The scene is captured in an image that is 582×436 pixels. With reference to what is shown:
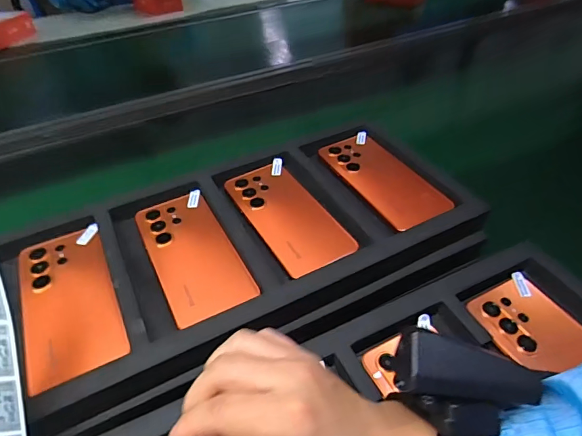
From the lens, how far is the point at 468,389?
0.210 m

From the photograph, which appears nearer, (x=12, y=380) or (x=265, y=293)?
(x=12, y=380)

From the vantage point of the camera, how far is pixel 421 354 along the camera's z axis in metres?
0.211

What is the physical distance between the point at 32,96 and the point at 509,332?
1.607 m

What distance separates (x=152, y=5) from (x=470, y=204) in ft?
4.003

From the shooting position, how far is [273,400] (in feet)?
0.649

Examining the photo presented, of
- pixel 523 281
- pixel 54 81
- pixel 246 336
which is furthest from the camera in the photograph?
pixel 54 81

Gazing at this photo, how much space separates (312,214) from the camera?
443mm

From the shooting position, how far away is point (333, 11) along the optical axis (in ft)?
5.675

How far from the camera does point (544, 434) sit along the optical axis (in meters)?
0.209

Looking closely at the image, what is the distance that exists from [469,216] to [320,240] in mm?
152

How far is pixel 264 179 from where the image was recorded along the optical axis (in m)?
0.486

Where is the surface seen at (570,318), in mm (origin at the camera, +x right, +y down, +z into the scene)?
(259, 93, 381)

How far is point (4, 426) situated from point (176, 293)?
0.152m

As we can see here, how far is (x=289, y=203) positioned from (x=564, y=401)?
0.990ft

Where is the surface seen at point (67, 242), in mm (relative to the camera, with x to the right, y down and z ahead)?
(-229, 25, 422)

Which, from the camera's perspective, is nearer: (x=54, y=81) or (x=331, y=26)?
(x=54, y=81)

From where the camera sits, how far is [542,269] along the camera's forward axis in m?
0.418

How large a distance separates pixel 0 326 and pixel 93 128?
1.937ft

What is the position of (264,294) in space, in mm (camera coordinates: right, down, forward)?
(-24, 68, 366)

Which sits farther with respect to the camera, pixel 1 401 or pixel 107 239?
pixel 107 239

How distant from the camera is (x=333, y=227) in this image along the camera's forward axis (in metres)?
0.426

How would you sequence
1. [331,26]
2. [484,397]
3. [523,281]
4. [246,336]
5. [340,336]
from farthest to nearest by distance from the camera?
[331,26], [523,281], [340,336], [246,336], [484,397]
